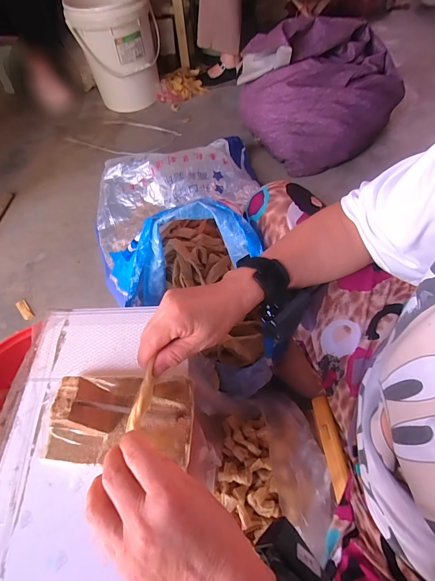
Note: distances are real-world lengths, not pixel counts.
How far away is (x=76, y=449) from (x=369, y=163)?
3.744ft

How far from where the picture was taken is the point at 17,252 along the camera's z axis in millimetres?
984

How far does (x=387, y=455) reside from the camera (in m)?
0.311

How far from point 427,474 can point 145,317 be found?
1.066 ft

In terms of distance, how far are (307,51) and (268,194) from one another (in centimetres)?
81.8

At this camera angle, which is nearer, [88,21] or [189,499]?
[189,499]

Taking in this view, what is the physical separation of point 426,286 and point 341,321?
0.450ft

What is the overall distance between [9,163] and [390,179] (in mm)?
1409

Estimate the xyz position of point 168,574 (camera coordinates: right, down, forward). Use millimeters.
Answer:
(-32, 184, 213)

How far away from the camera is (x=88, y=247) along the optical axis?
3.213 ft

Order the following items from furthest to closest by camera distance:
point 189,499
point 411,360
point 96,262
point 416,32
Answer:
point 416,32 → point 96,262 → point 411,360 → point 189,499

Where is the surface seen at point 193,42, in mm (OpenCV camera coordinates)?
(-105, -1106, 1468)

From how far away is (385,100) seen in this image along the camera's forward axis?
1.025m

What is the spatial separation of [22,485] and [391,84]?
4.316 feet

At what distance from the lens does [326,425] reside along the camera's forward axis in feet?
1.713

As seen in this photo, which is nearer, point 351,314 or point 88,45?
point 351,314

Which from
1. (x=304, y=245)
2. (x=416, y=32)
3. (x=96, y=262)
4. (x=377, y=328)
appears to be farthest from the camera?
(x=416, y=32)

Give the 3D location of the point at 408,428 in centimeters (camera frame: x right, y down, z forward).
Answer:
(17.1, 12.4, 29.5)

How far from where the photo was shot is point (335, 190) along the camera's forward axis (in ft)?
3.428

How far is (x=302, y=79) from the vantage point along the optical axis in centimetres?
100.5

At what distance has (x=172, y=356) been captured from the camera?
0.318m

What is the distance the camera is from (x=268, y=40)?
3.384 feet

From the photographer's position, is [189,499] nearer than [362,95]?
Yes
